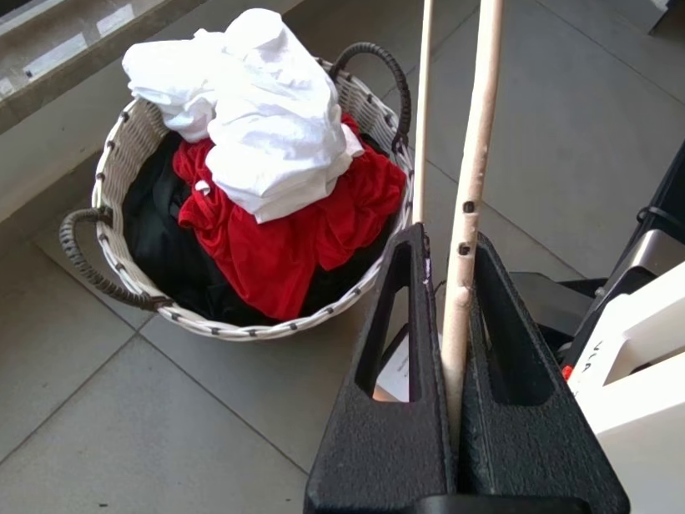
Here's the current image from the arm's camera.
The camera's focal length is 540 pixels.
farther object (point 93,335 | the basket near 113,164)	point 93,335
